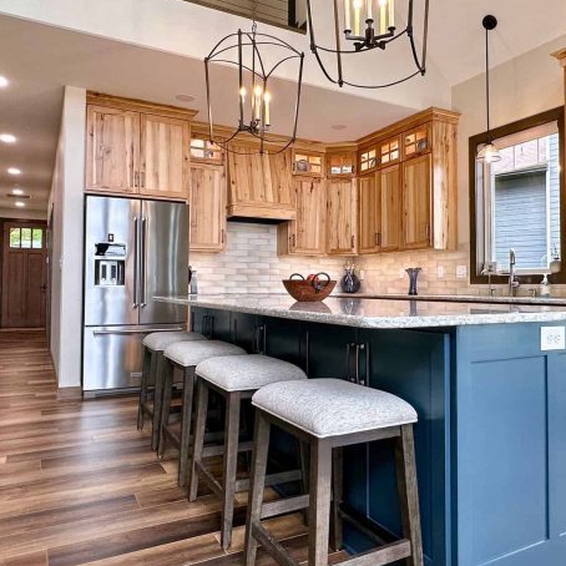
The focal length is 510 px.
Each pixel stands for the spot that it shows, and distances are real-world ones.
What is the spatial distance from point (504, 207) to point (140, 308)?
11.6 ft

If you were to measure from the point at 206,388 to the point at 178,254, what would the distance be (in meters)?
2.87

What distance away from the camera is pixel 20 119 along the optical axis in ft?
18.6

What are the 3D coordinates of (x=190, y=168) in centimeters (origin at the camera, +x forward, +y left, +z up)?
(524, 94, 116)

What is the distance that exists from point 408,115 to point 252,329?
336cm

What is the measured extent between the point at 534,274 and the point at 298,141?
315 cm

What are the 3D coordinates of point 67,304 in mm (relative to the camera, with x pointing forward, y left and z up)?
(4681, 1902, -189)

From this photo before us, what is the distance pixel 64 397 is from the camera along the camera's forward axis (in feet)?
15.2

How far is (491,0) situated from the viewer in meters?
4.24

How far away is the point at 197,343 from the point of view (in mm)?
2911

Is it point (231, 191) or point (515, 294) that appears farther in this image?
point (231, 191)

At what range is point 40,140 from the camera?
6555 mm

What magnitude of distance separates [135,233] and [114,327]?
87 centimetres

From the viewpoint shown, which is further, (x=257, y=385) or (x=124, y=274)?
(x=124, y=274)

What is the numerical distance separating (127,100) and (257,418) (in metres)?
4.01

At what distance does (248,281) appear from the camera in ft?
20.0

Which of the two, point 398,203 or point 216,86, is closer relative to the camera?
point 216,86

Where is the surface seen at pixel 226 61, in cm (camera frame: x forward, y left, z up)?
(390, 43, 170)

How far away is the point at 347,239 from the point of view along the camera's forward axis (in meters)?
6.18

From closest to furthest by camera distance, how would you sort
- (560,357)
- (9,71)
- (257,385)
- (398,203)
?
(560,357)
(257,385)
(9,71)
(398,203)

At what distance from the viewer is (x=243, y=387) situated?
2.03 meters

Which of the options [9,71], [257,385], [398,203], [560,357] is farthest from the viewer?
[398,203]

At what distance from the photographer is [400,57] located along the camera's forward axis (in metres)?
4.92
